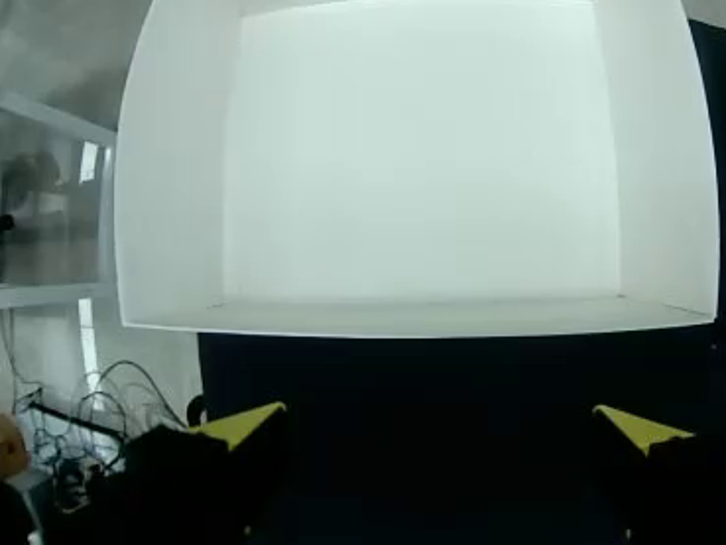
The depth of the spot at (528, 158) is 32.6cm.
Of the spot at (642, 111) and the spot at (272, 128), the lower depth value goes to the spot at (642, 111).
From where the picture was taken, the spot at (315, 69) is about 35.7cm away.
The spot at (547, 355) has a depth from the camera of 33.0cm.
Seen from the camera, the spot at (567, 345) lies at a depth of 32.7cm.
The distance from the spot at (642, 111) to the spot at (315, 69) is 28.9cm.
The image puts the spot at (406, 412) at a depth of 35.5cm.
